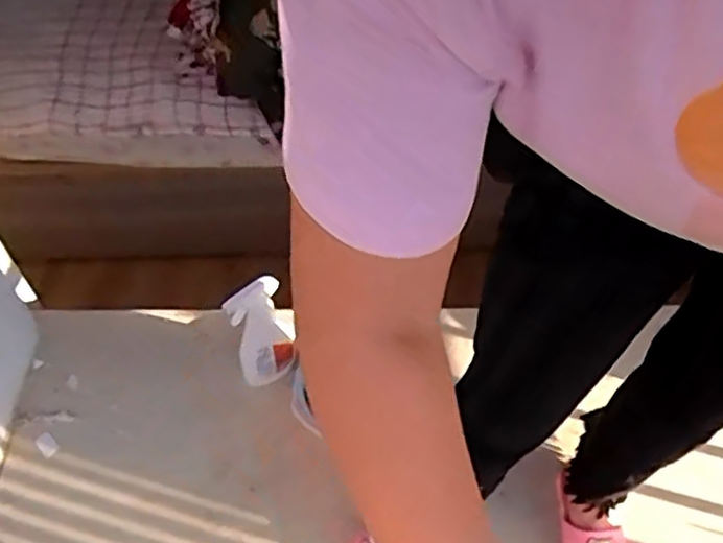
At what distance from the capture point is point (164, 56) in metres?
1.92

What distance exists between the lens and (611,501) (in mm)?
1039

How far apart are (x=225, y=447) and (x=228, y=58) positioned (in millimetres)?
953

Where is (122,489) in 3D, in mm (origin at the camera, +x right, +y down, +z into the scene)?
(-378, 345, 1114)

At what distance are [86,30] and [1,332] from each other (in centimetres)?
86.8

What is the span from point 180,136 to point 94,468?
0.95m

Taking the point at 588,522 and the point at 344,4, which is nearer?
the point at 344,4

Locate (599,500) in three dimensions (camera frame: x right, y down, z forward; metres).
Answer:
(0.350, 0.337, 1.034)

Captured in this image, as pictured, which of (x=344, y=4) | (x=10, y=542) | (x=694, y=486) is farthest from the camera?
(x=694, y=486)

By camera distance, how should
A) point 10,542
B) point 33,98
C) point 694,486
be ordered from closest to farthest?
point 10,542 < point 694,486 < point 33,98

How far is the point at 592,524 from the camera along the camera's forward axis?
1.04 meters

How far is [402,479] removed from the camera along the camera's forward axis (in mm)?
336

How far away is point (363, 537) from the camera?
3.417 feet

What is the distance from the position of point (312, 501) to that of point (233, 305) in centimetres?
34.2

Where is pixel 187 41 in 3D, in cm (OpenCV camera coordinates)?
(-43.9, -58.1, 177.3)

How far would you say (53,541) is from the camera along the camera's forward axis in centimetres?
105.2

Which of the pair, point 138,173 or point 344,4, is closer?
point 344,4

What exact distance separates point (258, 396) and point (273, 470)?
0.14 metres

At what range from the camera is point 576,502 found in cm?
105.8

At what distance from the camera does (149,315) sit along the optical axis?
51.12 inches

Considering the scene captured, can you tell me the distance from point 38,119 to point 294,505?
1153 mm

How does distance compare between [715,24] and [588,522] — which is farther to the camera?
[588,522]

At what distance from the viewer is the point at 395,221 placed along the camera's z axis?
285 mm
